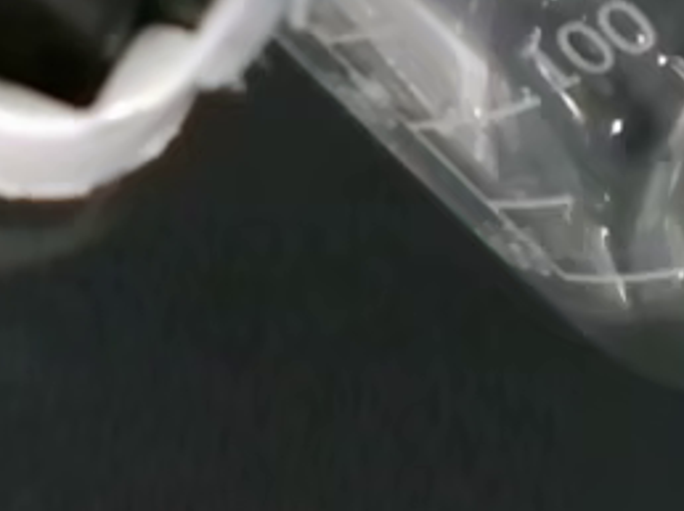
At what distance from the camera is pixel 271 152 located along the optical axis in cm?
25.2

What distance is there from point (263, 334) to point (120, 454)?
0.03m

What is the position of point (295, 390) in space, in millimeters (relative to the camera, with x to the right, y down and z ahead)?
(-7, 21, 257)

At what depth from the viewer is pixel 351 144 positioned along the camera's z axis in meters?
0.25

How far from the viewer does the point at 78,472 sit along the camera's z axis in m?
0.25

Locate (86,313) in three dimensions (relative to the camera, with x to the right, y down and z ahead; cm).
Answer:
(-3.9, 0.9, 24.9)

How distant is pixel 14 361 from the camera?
24.8 cm

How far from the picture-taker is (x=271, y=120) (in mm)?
251

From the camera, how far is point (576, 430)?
10.48 inches

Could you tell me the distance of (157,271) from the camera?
0.821 feet

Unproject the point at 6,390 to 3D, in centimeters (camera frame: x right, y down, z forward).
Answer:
(-5.1, 2.1, 24.8)

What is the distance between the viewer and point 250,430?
25.6 cm

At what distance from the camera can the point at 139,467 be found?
0.829 feet
